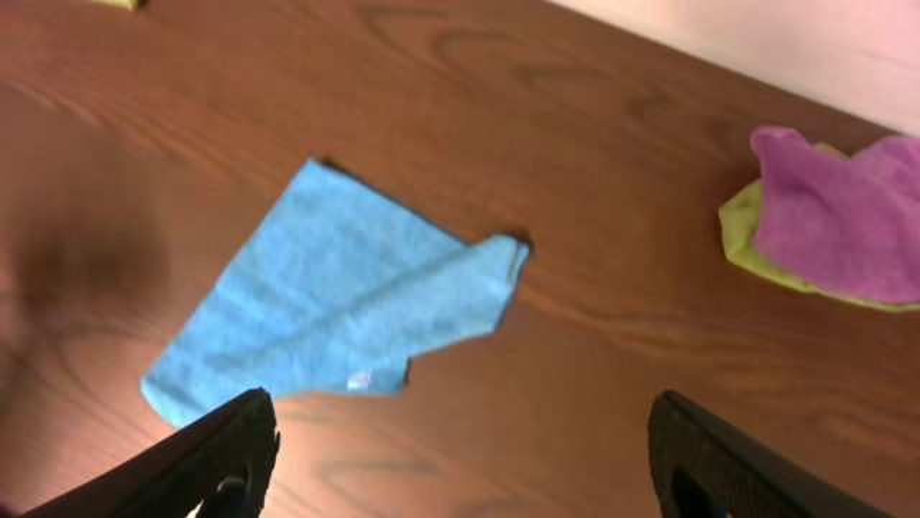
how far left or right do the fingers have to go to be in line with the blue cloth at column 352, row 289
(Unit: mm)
108 millimeters to the left

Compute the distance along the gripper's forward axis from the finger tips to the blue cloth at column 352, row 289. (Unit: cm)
about 34.8 centimeters

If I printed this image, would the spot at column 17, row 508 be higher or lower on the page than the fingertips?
lower

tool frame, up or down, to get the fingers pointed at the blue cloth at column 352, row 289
down

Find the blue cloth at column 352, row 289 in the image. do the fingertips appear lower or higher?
lower

